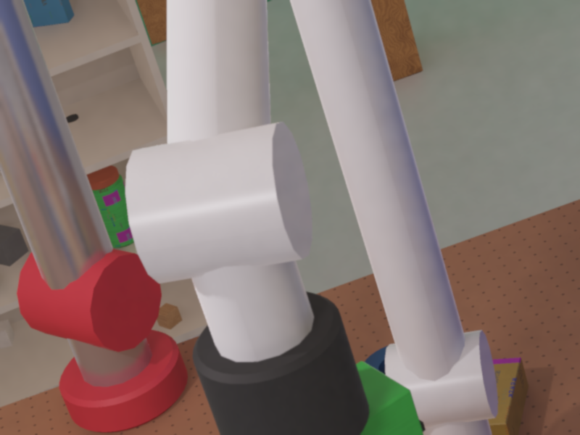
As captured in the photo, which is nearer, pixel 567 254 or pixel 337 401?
pixel 337 401

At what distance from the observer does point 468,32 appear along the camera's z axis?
413.0 centimetres

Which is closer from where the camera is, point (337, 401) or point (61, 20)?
point (337, 401)

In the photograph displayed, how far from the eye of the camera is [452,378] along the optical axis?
3.997ft

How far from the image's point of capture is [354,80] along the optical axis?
1.102 m

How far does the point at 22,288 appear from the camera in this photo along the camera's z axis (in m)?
1.522

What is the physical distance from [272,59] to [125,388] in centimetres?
282.4

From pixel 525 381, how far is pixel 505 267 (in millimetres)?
186

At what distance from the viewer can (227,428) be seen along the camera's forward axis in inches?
32.39

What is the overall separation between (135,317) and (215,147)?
755mm

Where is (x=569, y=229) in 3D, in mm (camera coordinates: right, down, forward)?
(251, 11, 1614)

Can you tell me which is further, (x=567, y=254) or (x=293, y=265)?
(x=567, y=254)

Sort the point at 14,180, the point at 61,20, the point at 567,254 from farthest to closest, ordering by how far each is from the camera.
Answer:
the point at 61,20, the point at 567,254, the point at 14,180

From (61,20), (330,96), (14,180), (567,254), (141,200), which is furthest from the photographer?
(61,20)

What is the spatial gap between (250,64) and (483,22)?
134.03 inches

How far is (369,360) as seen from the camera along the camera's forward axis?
1.494 metres

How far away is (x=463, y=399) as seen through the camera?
1219mm

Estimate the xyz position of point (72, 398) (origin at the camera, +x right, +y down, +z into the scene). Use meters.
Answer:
(-0.187, 0.155, 1.540)

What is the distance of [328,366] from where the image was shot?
0.806 metres

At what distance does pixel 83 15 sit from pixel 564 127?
103.4cm

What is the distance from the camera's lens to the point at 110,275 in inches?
58.30

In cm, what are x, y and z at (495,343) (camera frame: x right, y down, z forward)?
(17.1, 10.5, 149.9)

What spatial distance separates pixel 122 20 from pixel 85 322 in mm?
1731
